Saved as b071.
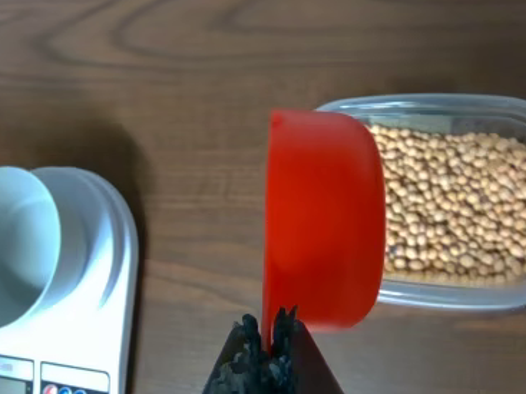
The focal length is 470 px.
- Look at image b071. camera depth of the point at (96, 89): 43.5 cm.
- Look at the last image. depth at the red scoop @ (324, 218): 10.9 cm.
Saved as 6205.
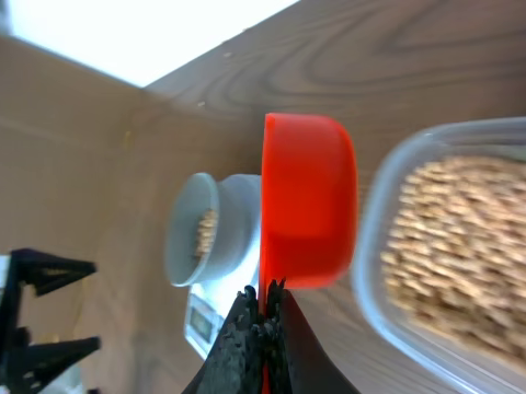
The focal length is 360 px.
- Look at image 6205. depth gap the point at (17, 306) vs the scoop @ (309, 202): 24.0 cm.
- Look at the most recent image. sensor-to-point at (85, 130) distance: 100.6 cm.
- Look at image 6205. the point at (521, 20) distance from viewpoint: 23.5 cm.
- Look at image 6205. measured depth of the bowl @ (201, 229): 41.4 cm.
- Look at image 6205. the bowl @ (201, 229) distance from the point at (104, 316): 57.5 cm.
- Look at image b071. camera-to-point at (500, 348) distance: 30.1 cm.
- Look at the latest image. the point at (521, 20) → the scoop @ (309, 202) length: 23.5 cm.
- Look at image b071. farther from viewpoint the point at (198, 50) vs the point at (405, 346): The point at (198, 50).
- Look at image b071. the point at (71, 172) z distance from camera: 38.2 cm.
